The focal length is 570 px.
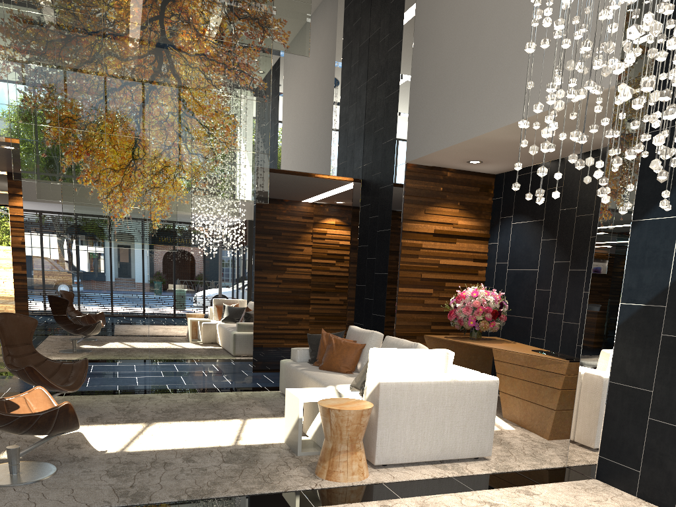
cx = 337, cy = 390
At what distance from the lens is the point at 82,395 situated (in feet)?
20.4

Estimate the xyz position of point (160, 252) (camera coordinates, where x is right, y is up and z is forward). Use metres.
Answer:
(-2.31, 1.79, 7.41)

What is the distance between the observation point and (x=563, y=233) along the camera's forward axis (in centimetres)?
626

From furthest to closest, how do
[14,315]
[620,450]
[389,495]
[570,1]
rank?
1. [14,315]
2. [620,450]
3. [389,495]
4. [570,1]

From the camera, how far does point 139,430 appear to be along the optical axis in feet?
16.1

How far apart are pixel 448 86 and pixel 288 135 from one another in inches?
99.1

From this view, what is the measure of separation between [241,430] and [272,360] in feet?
14.8

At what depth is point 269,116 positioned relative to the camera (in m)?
6.68

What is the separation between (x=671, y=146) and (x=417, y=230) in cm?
372

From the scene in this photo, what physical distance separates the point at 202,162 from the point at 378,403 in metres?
4.07

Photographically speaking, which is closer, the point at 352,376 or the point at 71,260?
the point at 352,376

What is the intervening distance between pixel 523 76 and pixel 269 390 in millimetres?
4180

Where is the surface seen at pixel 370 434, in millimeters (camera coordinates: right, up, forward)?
(239, -327, 4247)

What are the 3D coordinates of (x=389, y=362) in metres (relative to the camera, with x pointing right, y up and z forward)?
(0.39, 0.21, 4.32)

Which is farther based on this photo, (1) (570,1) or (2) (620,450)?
(2) (620,450)

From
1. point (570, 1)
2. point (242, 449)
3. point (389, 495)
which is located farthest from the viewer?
point (242, 449)

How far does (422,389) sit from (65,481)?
8.24 ft

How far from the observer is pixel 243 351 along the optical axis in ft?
26.4

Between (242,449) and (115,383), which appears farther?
(115,383)

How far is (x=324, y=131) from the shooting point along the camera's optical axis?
7848mm

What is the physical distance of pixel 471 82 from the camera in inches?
221

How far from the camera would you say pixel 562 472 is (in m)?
4.38

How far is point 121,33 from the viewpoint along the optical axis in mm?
5997
